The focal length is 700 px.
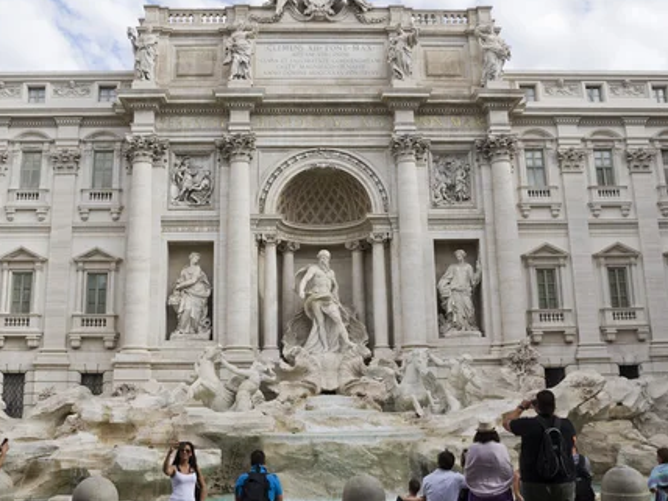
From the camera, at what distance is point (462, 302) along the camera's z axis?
25236 millimetres

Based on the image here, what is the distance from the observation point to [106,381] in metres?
24.2

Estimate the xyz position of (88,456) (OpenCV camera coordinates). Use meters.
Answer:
(-5.77, 4.83, 16.38)

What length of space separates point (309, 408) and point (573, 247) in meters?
12.4

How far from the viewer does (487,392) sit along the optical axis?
21016mm

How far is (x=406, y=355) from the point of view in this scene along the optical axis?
2254cm

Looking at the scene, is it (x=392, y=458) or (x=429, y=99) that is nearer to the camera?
(x=392, y=458)

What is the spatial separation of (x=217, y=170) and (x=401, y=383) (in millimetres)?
10550

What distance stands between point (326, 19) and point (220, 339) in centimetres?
1289

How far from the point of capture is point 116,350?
2459 cm

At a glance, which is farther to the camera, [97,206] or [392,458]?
[97,206]

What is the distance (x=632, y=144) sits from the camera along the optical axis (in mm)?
27437

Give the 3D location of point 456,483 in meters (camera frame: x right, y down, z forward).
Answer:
(1.37, 2.61, 7.93)

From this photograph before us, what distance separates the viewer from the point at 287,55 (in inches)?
1049

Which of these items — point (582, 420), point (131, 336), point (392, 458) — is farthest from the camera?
point (131, 336)

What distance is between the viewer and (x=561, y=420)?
279 inches

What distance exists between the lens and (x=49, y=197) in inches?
1018

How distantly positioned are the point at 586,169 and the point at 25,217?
842 inches

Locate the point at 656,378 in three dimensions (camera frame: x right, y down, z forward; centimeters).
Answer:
(1103, 437, 2425)

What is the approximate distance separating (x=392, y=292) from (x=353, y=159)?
5.15 meters

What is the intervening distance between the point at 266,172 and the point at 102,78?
7.68 m

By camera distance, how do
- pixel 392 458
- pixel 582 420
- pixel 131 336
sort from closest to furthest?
pixel 392 458, pixel 582 420, pixel 131 336
